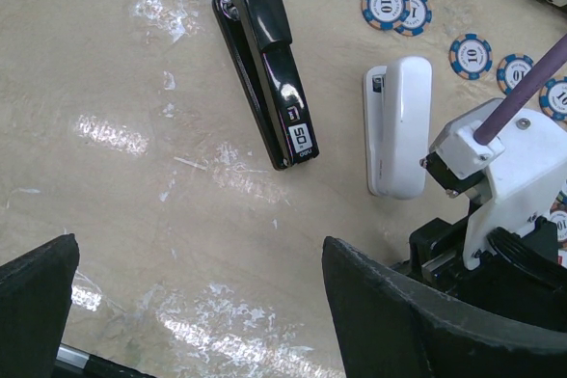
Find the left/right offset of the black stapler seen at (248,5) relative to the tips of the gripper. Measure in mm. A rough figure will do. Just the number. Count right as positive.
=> 25
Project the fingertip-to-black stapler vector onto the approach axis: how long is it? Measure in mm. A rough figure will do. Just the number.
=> 182
